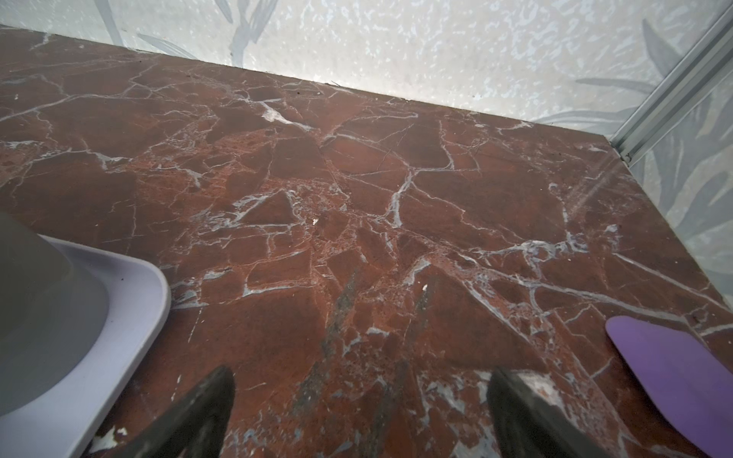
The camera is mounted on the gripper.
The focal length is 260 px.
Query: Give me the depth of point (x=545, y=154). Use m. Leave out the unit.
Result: 0.313
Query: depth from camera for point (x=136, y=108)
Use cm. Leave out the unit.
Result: 29.5
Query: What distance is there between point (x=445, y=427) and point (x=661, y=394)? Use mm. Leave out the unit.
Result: 128
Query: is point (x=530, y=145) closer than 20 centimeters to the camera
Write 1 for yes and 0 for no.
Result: 0
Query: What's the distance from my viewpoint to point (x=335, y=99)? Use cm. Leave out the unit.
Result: 34.6
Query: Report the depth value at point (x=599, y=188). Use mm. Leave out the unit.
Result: 283
